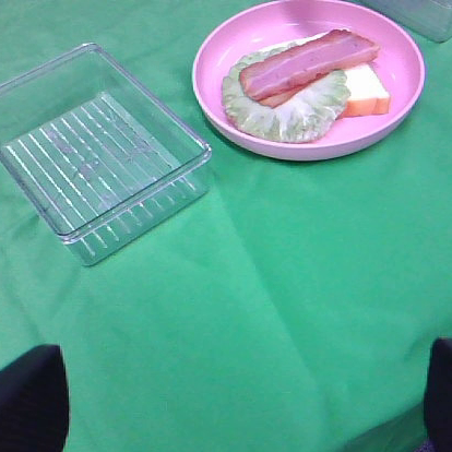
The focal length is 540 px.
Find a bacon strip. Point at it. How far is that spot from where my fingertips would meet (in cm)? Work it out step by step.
Where the fingertips would meet: at (244, 379), depth ≈ 12.1 cm
Bacon strip: at (298, 66), depth ≈ 48.9 cm
Forward = object depth - fingertip depth = 48.9 - 12.1 = 36.8 cm
Right of the fingertips ≈ 4.9 cm
Down from the fingertips ≈ -18.7 cm
Distance = √(forward² + right² + down²) = √(36.8² + 4.9² + (-18.7)²) = 41.6 cm
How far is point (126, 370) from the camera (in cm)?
36.8
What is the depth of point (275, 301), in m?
0.391
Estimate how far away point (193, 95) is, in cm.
52.4
